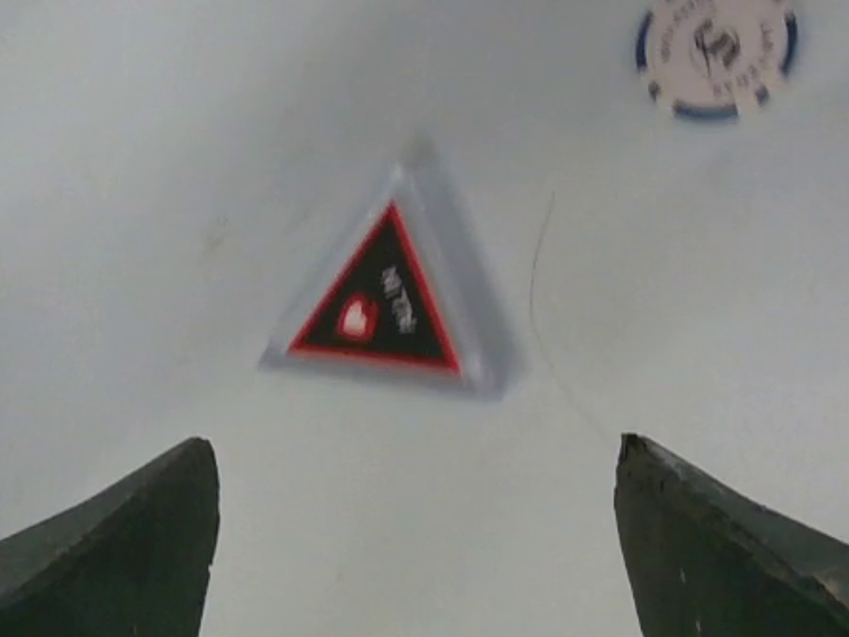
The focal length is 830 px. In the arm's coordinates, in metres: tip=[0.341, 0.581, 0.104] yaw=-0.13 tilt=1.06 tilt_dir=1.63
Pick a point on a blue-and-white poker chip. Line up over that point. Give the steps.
Blue-and-white poker chip: at (718, 37)
Spot straight below the gripper: (512, 456)
Offset right in the image ≈ 0.059 m
Offset up in the image ≈ 0.107 m
Image right, in the arm's axes = (cos(yaw), sin(yaw)) = (cos(-0.13), sin(-0.13)) = (0.992, -0.130)
Image up, in the arm's axes = (-sin(yaw), cos(yaw)) = (0.130, 0.992)
Move = offset right × image right + offset up × image up = 0.059 × (0.992, -0.130) + 0.107 × (0.130, 0.992) = (0.072, 0.098) m
Target = tip + move = (0.341, 0.581) + (0.072, 0.098) = (0.413, 0.679) m
Length of the move = √(0.072² + 0.098²) = 0.122 m
Lined up before the move (within 0.02 m)? 0.122 ≥ 0.02, so no
